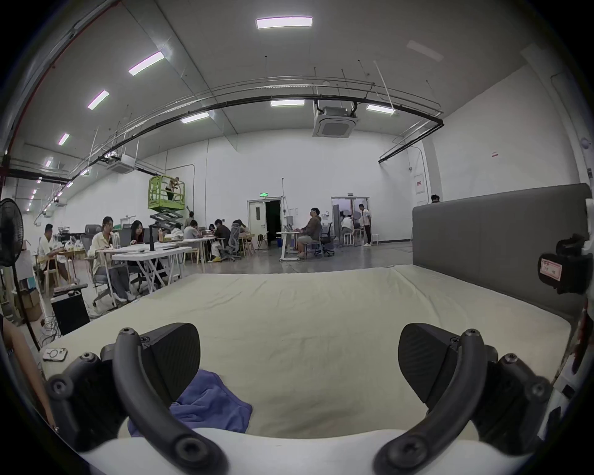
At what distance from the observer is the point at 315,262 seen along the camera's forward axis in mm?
4346

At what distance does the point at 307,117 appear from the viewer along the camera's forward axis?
601.7 centimetres

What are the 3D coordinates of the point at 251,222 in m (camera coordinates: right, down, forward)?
(-1.921, -0.632, 7.137)

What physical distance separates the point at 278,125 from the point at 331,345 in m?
8.049

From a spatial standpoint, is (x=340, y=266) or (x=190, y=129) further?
(x=190, y=129)

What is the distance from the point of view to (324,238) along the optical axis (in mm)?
4998

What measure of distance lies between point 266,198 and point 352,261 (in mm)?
4463

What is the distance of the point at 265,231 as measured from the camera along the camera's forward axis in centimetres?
717.8

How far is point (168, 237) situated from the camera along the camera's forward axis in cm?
237.5

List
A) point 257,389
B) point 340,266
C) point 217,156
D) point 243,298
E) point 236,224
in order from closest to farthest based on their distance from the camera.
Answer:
point 257,389 < point 243,298 < point 340,266 < point 236,224 < point 217,156

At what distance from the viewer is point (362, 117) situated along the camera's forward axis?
5.847 metres

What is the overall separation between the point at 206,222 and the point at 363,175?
23.562 feet

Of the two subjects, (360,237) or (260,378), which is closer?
(260,378)

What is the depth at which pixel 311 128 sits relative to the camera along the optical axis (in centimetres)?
690.1

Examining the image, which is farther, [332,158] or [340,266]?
[332,158]

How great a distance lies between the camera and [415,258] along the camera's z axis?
1.308m

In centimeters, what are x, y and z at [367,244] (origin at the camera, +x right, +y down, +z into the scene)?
(287.2, 27.9, 690.3)

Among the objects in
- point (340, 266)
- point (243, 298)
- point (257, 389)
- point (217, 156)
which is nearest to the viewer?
point (257, 389)

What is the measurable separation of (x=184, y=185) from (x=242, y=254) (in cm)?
461.3

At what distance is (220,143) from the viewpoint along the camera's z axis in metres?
6.853

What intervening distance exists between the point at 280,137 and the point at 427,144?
662.8 cm

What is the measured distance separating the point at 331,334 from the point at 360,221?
703.0cm

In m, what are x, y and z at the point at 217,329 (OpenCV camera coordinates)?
(-0.298, 0.343, 0.563)
